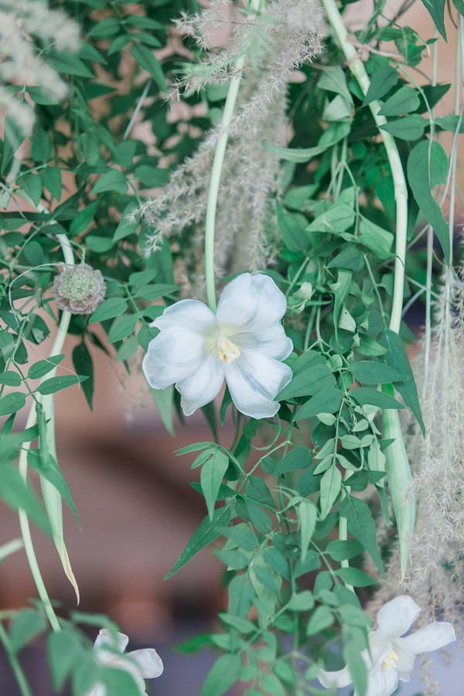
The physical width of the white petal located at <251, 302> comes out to 1.4 inches.
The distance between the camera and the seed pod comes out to 23.0 inches.
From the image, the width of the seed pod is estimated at 1.2 inches.
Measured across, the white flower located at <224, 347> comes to 3.1 inches.
